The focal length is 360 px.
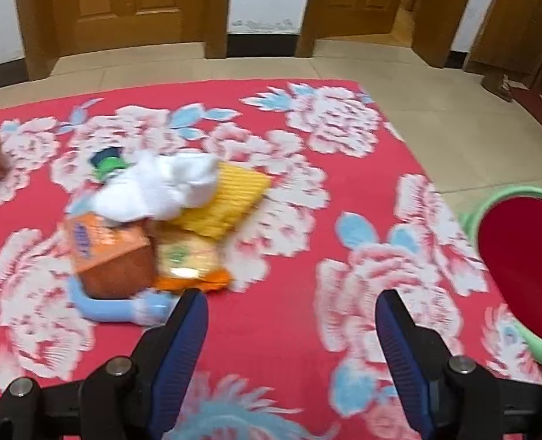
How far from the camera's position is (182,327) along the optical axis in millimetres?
98

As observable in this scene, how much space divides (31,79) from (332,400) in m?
1.829

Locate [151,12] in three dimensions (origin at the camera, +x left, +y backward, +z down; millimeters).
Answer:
(601, -1460, -994)

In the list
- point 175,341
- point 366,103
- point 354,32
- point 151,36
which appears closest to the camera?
point 175,341

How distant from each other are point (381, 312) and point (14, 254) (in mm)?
266

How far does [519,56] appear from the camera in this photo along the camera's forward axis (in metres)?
1.855

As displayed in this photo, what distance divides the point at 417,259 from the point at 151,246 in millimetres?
200

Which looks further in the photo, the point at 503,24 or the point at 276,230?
the point at 503,24

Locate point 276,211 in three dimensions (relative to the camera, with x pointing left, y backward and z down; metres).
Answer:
(-0.004, -0.287, -0.007)

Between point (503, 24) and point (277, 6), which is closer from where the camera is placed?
point (277, 6)

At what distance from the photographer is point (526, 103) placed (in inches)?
72.17

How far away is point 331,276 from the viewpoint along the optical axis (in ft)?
0.829

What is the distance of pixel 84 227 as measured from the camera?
200 mm

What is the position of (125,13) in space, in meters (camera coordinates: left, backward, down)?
(0.728, -1.428, -0.990)

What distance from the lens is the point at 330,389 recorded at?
200mm

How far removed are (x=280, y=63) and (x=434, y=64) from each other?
1.012 meters

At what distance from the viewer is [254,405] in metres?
0.189

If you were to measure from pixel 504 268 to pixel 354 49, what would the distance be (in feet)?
5.647

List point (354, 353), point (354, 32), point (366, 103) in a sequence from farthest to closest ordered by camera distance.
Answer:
point (354, 32), point (366, 103), point (354, 353)

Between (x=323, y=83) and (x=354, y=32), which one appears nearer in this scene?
(x=323, y=83)

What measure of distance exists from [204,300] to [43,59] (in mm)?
1788

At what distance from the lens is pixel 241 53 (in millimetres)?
1577

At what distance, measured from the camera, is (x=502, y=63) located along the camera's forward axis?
6.224 ft
